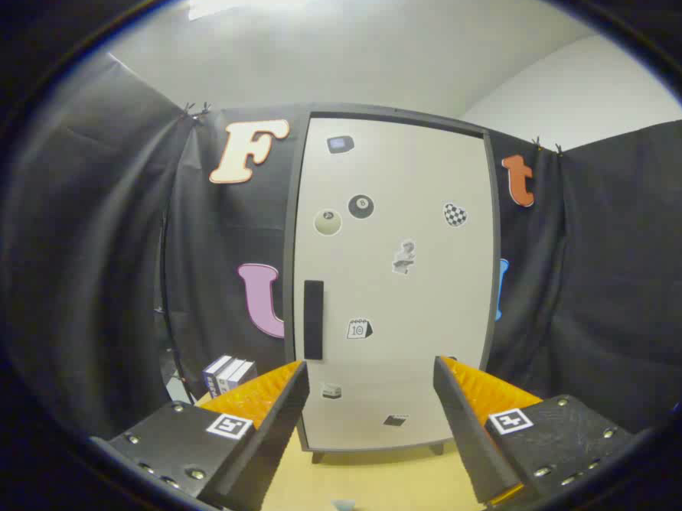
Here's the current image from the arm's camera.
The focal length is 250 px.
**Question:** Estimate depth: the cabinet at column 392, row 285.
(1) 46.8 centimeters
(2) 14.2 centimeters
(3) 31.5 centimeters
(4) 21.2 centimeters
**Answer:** 3

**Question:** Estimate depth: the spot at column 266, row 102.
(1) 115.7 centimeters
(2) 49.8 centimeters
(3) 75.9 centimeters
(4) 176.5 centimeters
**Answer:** 3

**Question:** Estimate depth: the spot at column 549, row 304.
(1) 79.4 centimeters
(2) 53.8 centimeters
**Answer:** 1

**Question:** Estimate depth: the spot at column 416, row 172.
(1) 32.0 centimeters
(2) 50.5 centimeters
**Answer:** 1

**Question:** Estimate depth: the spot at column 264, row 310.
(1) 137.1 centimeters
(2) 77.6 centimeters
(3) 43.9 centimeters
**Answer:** 2

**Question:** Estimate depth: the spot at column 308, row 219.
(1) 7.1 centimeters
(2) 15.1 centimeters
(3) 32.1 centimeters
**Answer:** 3

